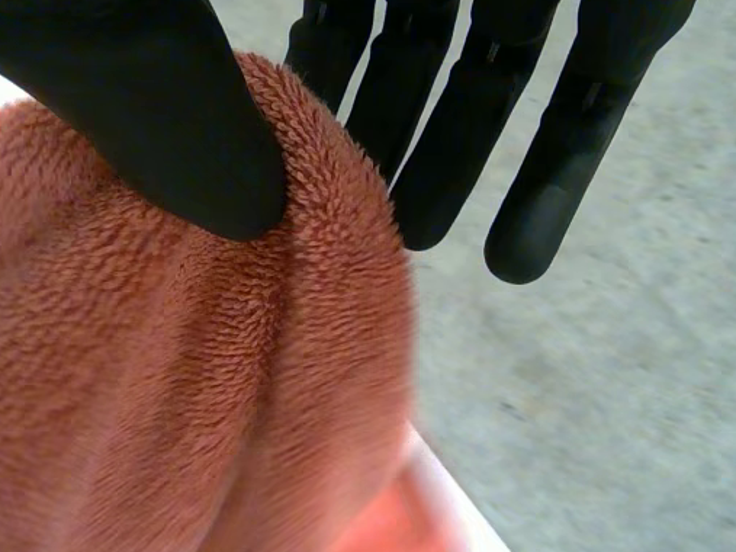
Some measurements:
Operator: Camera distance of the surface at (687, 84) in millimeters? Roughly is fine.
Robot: Seen from the camera, the surface at (687, 84) lies at a depth of 537 millimetres.
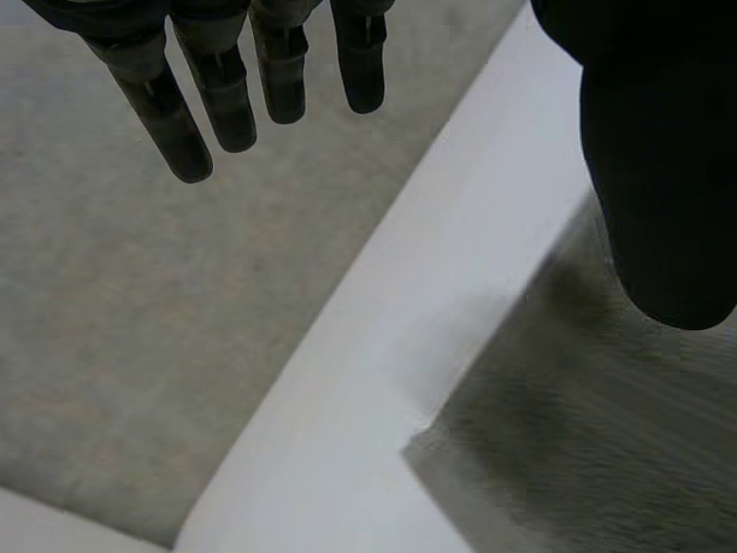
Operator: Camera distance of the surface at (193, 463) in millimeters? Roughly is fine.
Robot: Seen from the camera, the surface at (193, 463) lies at a depth of 598 millimetres.
